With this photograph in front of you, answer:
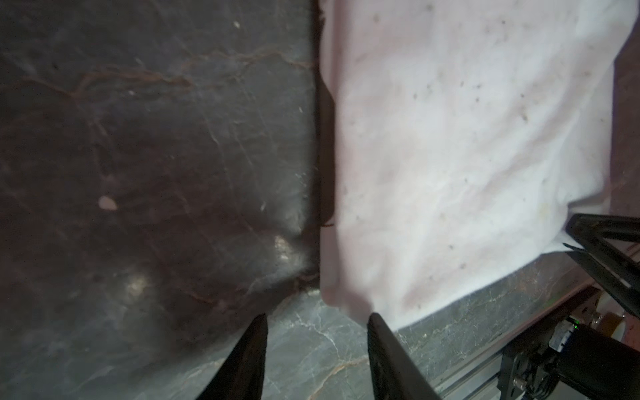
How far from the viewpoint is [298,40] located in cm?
8.5

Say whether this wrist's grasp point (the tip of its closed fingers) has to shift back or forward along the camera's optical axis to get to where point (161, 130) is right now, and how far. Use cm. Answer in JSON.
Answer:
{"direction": "back", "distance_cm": 1.9}

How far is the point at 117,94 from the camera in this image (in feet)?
0.224

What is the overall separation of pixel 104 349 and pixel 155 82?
0.090 m

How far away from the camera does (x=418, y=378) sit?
63mm

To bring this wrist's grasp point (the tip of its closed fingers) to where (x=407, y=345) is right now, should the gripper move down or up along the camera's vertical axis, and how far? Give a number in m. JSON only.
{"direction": "down", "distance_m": 0.047}

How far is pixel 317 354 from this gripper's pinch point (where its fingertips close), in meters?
0.043

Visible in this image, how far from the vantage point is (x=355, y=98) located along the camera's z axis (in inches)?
3.50

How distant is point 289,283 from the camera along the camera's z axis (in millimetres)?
107

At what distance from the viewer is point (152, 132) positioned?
74 millimetres

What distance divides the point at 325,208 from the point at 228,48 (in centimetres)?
6.9

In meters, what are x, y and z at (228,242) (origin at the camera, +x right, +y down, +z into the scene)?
(-0.036, 0.017, 0.091)

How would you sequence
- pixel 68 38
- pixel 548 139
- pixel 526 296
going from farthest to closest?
pixel 526 296 → pixel 548 139 → pixel 68 38

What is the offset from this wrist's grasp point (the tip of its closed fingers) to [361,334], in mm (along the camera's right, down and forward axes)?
(28, 26, 42)

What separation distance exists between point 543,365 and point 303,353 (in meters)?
0.288

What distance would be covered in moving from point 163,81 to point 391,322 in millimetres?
143

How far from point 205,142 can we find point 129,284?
55mm

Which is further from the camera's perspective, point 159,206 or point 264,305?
point 264,305

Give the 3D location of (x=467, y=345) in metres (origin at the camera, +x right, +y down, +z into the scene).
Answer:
(0.132, 0.121, 0.197)

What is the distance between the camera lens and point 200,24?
0.240 ft

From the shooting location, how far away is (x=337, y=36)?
0.279ft

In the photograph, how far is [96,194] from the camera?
0.071 meters

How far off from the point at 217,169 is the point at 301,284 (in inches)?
2.49

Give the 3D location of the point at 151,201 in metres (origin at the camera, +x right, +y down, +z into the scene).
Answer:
(-0.058, 0.001, 0.078)

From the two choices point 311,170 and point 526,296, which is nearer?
point 311,170

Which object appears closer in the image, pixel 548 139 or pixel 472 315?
pixel 548 139

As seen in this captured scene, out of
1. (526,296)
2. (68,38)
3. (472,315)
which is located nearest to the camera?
(68,38)
